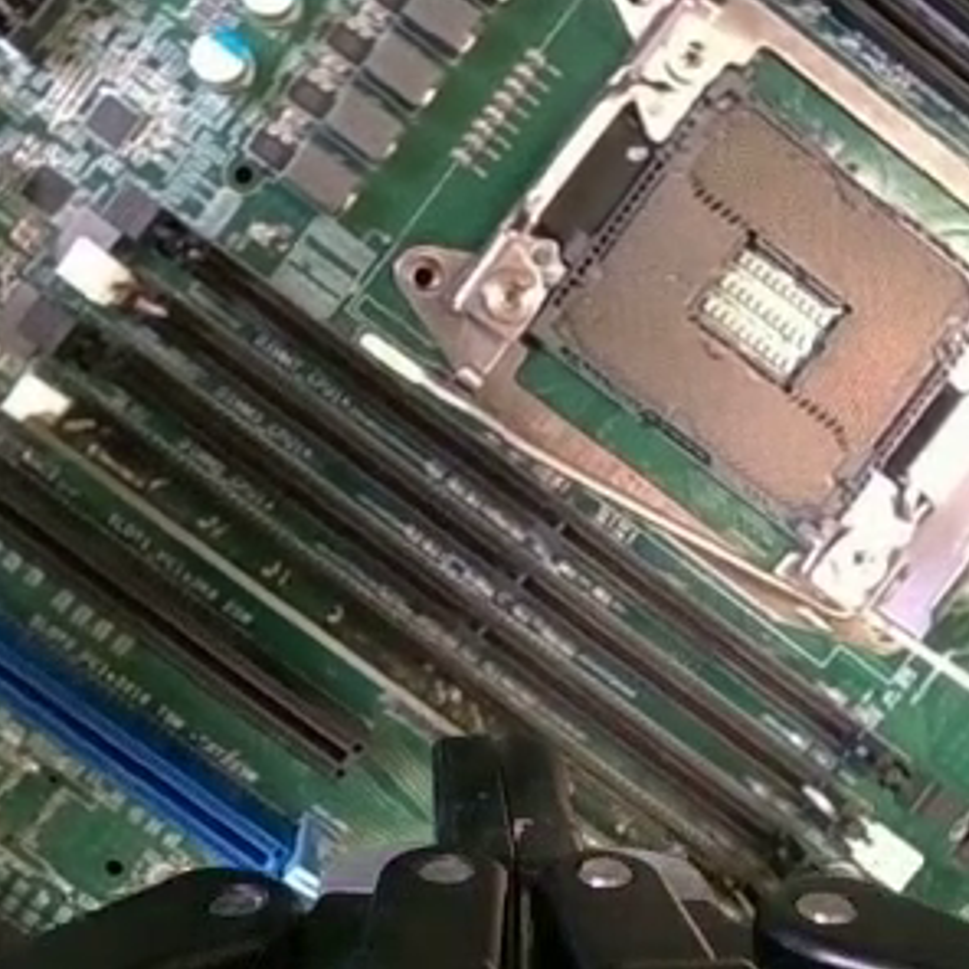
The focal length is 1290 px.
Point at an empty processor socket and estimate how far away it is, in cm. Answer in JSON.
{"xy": [761, 306], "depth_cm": 20.5}
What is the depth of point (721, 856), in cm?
20.7
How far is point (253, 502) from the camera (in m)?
0.205
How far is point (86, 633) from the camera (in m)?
0.207
